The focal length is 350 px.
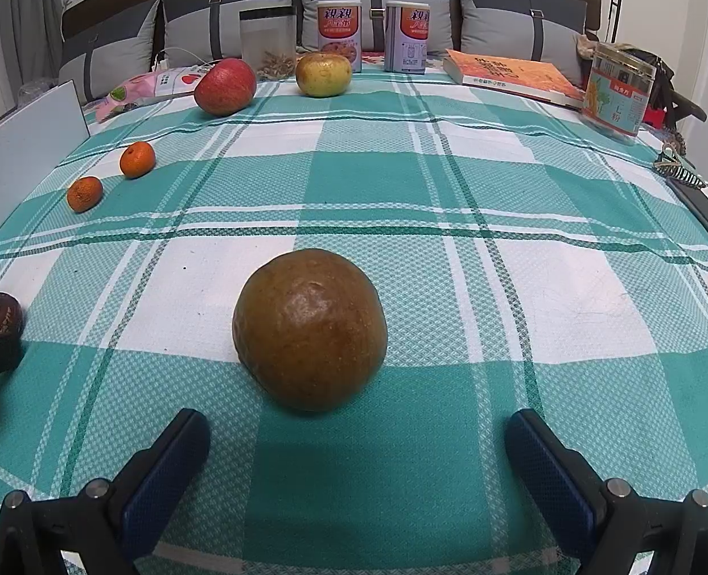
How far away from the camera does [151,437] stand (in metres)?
0.101

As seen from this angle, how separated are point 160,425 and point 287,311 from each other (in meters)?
0.069

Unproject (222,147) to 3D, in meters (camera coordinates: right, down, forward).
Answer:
(-0.110, -0.119, 0.264)

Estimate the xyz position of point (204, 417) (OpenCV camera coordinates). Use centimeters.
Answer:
(-5.0, 4.3, 10.4)

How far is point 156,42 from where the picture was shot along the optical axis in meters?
1.021

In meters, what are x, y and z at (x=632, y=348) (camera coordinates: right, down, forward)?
(0.131, 0.026, 0.124)

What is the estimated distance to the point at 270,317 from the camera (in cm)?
9.1

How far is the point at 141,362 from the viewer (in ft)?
0.402

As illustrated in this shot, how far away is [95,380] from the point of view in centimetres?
11.6

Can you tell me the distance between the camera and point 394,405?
11.2 centimetres

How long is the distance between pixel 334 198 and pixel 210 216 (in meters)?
0.074

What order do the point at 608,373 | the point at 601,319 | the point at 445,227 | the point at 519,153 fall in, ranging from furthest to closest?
the point at 519,153
the point at 445,227
the point at 601,319
the point at 608,373

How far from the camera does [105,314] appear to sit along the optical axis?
0.461ft

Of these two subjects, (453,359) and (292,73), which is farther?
(292,73)

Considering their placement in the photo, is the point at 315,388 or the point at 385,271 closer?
the point at 315,388

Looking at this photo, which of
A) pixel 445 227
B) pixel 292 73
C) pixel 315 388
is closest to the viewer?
pixel 315 388

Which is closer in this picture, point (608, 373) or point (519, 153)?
point (608, 373)

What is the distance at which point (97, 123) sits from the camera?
16.51 inches

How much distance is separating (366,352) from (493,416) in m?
0.053

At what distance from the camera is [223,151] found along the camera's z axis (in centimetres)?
25.7

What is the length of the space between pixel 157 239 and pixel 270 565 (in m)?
0.175

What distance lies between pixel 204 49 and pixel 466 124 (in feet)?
4.009

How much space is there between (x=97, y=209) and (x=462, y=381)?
273 millimetres
